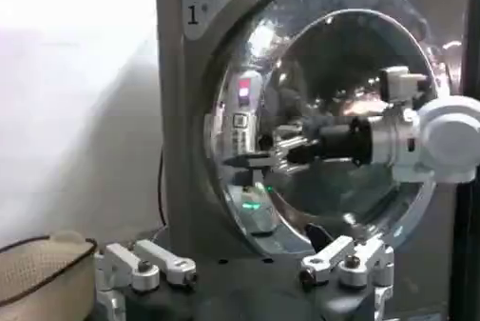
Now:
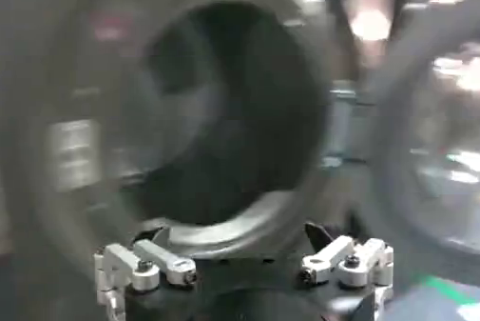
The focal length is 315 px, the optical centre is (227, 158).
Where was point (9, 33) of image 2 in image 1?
[190, 63]
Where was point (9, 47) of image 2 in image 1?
[190, 70]
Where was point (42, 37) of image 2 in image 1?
[206, 63]
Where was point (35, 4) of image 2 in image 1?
[204, 46]
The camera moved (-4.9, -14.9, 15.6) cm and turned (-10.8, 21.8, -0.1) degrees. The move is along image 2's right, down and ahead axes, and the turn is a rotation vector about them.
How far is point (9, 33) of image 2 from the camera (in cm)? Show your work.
In image 1: (190, 63)
Lens distortion: small
Corrected for the turn = (190, 63) rotated by (10.8, -21.8, 0.1) degrees = (46, -26)
Parallax in y = -26 - 33 = -59 px
Pixels from centre = -26 - 158 = -184 px
Depth = (focal length × move down - pixels from centre × move ahead) / parallax = (315 × (-14.9) - (-184) × 15.6) / (-59) = (-4693.5 - (-2870.4)) / (-59) = -1823.1 / (-59) = 30.9 cm
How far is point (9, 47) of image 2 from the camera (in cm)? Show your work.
In image 1: (190, 70)
Lens distortion: small
Corrected for the turn = (190, 70) rotated by (10.8, -21.8, 0.1) degrees = (47, -17)
Parallax in y = -17 - 47 = -64 px
Pixels from centre = -17 - 158 = -175 px
Depth = (focal length × move down - pixels from centre × move ahead) / parallax = (315 × (-14.9) - (-175) × 15.6) / (-64) = (-4693.5 - (-2730)) / (-64) = -1963.5 / (-64) = 30.7 cm
